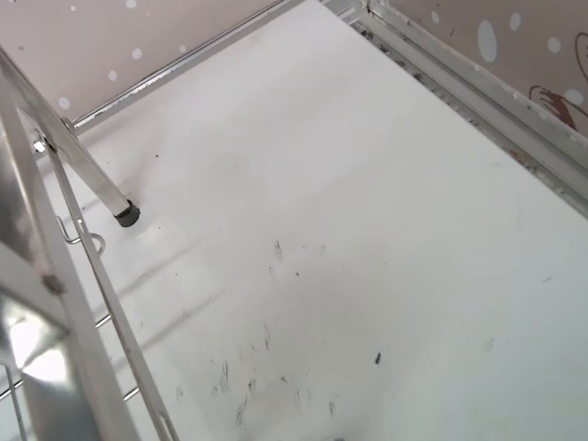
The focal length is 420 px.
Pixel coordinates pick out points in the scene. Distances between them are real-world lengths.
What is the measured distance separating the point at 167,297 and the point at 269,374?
7.7cm

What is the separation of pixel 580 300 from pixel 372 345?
0.308 ft

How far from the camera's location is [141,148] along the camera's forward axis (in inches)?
12.42

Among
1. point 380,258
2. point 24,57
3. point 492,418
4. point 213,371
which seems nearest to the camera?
point 492,418

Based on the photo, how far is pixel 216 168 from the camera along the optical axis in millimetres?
292

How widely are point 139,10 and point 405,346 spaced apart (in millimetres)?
323

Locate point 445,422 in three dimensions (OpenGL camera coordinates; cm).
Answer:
(6.4, -8.3, -19.6)

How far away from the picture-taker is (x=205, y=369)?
22.0 cm

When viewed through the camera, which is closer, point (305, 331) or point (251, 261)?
point (305, 331)

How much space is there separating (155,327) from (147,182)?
10.7cm

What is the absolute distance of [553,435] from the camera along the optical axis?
18.9 centimetres

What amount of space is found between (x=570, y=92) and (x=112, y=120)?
1.087 feet

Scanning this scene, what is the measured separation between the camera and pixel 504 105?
34.0 centimetres

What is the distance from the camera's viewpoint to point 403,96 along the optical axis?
297mm

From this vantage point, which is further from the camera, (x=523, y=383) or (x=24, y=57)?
(x=24, y=57)

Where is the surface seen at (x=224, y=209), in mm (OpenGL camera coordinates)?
(-48, 7, -273)

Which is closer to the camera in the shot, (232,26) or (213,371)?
(213,371)

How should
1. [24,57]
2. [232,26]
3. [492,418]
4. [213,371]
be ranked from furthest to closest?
[232,26] > [24,57] > [213,371] > [492,418]

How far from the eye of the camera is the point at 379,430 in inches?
7.75

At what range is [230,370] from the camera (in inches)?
8.62

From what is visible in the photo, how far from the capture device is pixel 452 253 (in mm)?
236

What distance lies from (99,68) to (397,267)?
0.302m

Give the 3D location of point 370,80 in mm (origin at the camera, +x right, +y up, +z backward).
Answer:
(51, 92, -309)
